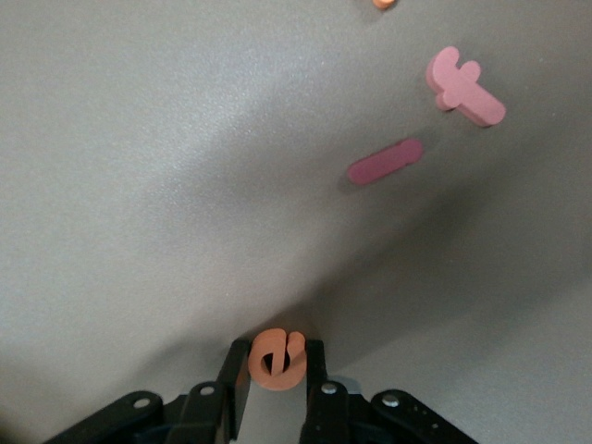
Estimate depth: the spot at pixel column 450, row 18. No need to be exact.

Around 129 millimeters

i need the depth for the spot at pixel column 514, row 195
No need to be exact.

Around 143 millimeters

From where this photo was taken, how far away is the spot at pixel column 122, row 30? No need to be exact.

Around 128 millimeters

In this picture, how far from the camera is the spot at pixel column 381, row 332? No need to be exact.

Around 154 millimeters

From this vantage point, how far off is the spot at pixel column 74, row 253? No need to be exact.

Around 145 millimeters

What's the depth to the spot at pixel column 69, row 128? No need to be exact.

Around 135 millimeters

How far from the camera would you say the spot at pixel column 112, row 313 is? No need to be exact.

Around 151 millimeters

